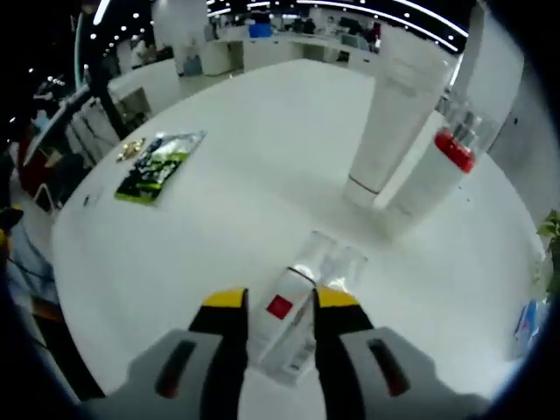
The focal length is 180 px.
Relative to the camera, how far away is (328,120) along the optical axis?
0.306 m

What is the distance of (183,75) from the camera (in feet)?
9.372

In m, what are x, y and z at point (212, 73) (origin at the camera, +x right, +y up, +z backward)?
(-1.287, 2.524, -2.557)

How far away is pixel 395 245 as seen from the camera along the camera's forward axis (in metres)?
0.173

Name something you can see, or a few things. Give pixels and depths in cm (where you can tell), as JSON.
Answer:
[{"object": "white tube", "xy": [389, 117], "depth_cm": 11.1}, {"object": "green packet", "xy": [157, 166], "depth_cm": 22.8}, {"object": "red label", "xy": [279, 306], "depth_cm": 11.7}, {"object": "white table", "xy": [218, 210], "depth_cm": 19.3}, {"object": "red band", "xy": [454, 151]}]

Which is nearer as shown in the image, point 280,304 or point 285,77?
point 280,304

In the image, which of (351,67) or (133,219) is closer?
(133,219)

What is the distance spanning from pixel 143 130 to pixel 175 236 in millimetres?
320

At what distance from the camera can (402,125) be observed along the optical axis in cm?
10.8

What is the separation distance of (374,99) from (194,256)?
0.215 m

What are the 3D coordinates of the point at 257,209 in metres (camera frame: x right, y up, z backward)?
(-0.025, -0.002, -0.195)

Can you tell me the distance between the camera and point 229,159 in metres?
0.238

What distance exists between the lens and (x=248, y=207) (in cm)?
19.6

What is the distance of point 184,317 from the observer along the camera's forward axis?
12.8 cm

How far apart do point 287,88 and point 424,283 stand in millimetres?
487

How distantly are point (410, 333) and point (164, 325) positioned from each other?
0.793 ft

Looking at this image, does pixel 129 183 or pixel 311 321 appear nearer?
pixel 311 321

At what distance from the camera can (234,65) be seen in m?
2.678
